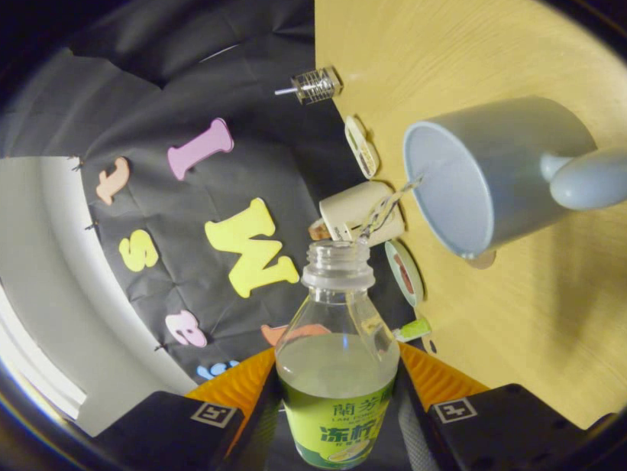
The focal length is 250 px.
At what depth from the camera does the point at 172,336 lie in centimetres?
98.1

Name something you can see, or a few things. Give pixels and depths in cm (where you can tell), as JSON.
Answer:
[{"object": "wooden table", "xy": [567, 331]}, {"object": "thin stream", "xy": [388, 208]}, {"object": "light blue mug", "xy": [492, 175], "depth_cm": 5.9}, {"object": "round coaster-like disc", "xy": [406, 271]}, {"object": "small clear pump bottle", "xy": [316, 85]}, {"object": "clear plastic bottle", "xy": [337, 346]}]

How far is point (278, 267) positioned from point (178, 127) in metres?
0.742

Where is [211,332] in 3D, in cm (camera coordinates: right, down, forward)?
(-47.2, 49.2, 95.7)

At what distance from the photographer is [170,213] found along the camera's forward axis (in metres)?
0.836

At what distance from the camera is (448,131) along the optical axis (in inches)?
2.53

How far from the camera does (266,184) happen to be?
0.786 meters

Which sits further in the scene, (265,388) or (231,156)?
(231,156)

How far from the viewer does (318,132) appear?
28.48 inches

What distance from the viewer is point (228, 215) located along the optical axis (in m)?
0.823

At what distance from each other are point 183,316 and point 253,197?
685mm

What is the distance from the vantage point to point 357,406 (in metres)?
0.084

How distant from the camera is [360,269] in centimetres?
10.7

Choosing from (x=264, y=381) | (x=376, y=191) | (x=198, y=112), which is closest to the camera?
(x=264, y=381)

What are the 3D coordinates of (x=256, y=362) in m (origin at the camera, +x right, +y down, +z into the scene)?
(-0.032, 0.077, 0.112)

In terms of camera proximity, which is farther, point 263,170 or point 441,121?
point 263,170

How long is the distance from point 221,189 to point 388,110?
644mm

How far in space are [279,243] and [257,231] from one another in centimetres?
9.0
